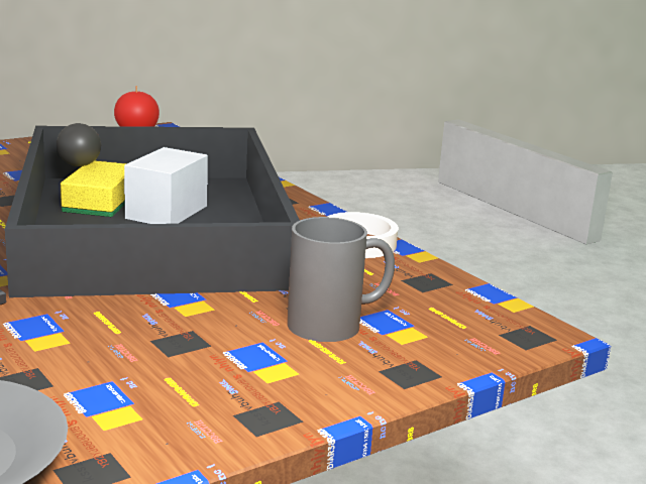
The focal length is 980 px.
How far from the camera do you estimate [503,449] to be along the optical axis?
200.0 cm

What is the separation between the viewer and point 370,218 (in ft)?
4.022

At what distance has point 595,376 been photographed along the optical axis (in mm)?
2317

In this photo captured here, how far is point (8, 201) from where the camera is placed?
1269 mm

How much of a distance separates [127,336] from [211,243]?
0.462 ft

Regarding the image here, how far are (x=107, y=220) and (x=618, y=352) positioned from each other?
161.3 centimetres

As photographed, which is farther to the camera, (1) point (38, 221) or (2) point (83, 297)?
(1) point (38, 221)

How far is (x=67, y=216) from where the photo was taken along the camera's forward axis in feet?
4.006

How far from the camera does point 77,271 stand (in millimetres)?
1003

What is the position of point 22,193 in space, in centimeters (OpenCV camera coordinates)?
(-32.9, -5.4, 107.5)

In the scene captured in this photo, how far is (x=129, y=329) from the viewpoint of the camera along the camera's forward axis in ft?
3.115

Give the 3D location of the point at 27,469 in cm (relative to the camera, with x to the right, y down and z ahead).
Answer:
(-21.1, 16.3, 70.1)

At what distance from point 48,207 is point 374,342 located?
516mm

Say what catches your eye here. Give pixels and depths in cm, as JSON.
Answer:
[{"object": "box", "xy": [166, 187], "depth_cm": 118.6}, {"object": "ball", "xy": [79, 144], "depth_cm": 125.3}, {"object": "sponge", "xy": [95, 190], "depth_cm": 121.6}, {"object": "mug", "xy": [331, 277], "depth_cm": 92.4}]

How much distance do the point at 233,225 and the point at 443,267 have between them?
26.9 centimetres

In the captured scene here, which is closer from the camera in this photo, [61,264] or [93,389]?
[93,389]

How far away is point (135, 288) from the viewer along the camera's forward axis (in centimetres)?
102.2
